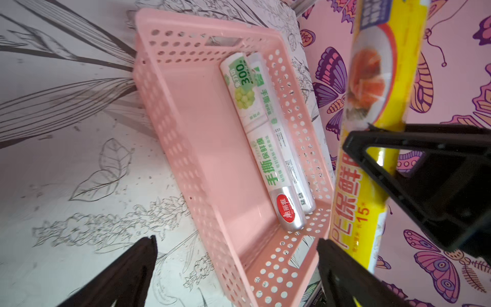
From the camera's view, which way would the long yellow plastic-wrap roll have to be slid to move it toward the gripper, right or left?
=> left
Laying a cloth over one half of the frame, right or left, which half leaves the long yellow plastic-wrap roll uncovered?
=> left
